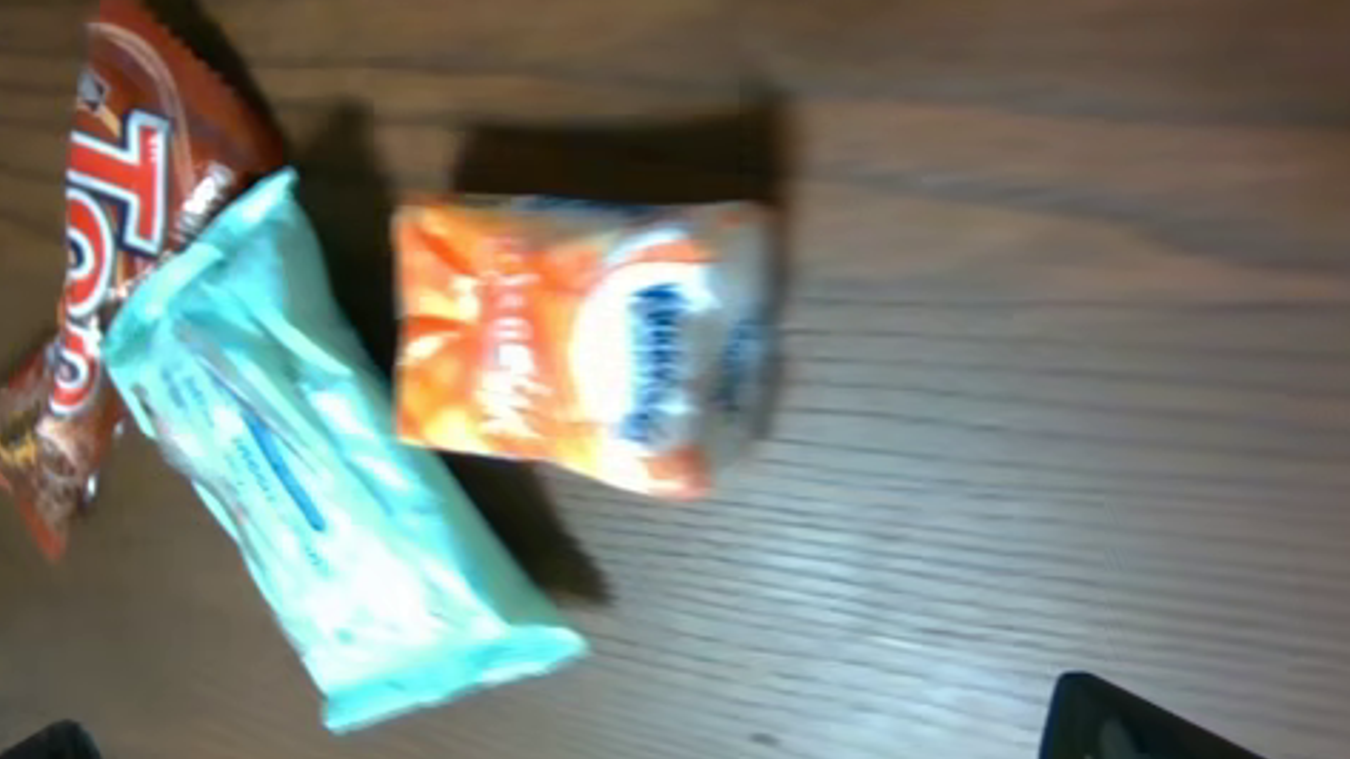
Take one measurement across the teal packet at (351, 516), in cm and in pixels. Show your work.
Real size ~ 12.2 cm
Opposite edges: (186, 251), (462, 695)
Size in pixels = sqrt((462 - 186)**2 + (695 - 251)**2) = 523 px
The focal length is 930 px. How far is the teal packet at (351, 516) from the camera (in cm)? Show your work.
Distance = focal length * real size / size in pixels = 930 * 12.2 / 523 = 21.7 cm
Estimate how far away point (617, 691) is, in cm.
23.2
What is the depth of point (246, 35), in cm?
21.6
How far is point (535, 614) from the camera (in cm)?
21.3
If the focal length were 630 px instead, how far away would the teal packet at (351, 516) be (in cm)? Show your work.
Distance = focal length * real size / size in pixels = 630 * 12.2 / 523 = 14.7 cm
